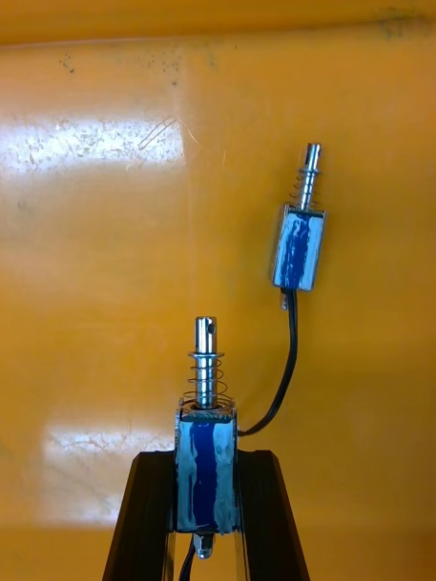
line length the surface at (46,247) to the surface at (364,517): 19.2 cm
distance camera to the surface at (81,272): 15.4 cm
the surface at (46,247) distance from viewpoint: 15.1 cm
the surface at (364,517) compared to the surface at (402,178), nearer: the surface at (402,178)
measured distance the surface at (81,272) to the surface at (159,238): 3.6 cm
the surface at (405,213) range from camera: 14.6 cm
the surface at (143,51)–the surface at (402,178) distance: 10.7 cm
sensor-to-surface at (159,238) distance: 15.0 cm
